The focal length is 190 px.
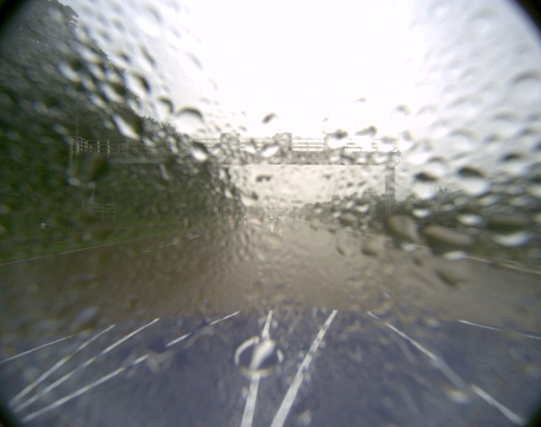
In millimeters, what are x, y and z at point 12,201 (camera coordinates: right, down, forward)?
(-15526, -837, 11371)

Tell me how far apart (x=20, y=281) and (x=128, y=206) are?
54.8 feet

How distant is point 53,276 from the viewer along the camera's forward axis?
5477mm

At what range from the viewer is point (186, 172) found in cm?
5364

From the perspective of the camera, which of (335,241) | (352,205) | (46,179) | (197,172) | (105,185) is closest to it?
(335,241)

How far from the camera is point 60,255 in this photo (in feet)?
28.2

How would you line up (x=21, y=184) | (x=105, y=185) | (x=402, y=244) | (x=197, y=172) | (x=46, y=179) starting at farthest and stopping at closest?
1. (x=197, y=172)
2. (x=105, y=185)
3. (x=46, y=179)
4. (x=21, y=184)
5. (x=402, y=244)

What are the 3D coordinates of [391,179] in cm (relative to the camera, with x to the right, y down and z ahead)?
(897, -272, 1418)

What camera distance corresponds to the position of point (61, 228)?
40.3ft

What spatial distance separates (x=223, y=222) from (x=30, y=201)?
25889 millimetres

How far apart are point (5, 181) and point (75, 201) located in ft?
14.7

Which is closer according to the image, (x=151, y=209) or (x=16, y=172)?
(x=16, y=172)

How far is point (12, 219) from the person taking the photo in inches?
431

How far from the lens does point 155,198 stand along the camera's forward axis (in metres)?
25.4

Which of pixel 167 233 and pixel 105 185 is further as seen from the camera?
pixel 105 185

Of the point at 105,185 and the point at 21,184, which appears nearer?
the point at 21,184

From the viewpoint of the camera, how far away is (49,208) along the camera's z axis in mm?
13377

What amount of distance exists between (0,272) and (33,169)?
39.8 ft

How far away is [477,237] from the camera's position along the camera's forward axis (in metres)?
6.99

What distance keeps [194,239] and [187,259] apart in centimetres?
650

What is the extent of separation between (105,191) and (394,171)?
86.3 feet

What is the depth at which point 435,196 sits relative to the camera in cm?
3687

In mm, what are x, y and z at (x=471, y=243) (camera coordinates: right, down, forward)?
(7702, 1079, 7320)
